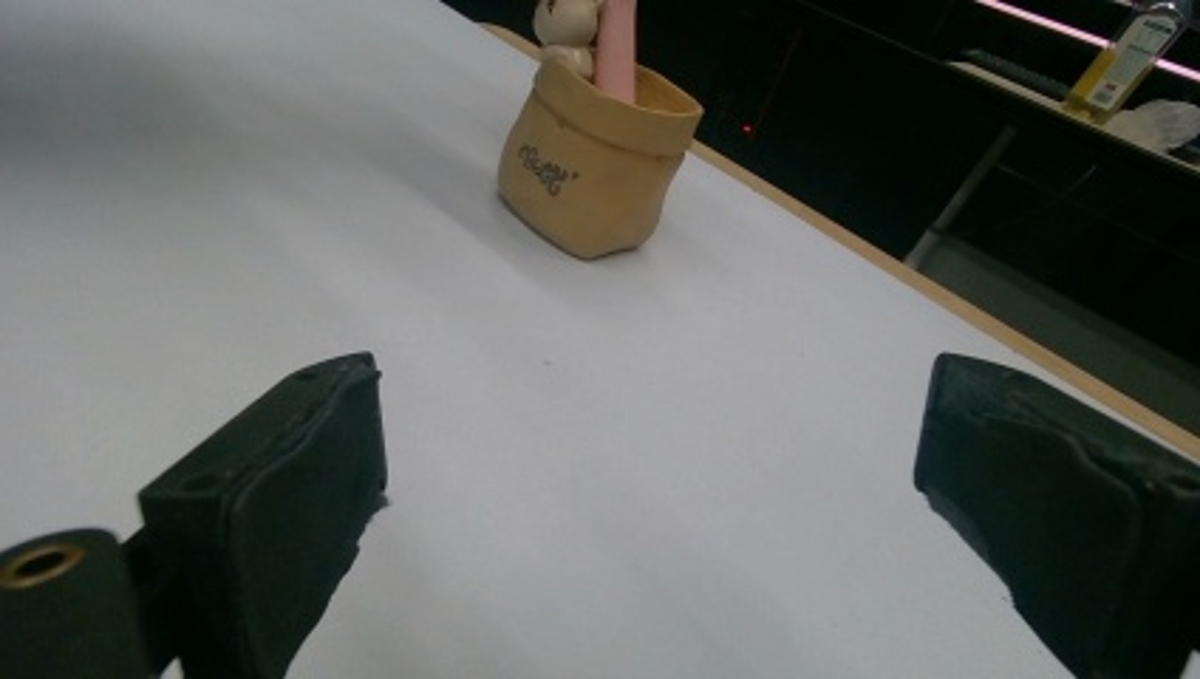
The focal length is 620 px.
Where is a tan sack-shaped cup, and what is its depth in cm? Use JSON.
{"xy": [592, 148], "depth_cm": 26.4}
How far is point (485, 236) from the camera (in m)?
0.287
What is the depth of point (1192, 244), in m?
1.265
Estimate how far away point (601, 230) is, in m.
0.287
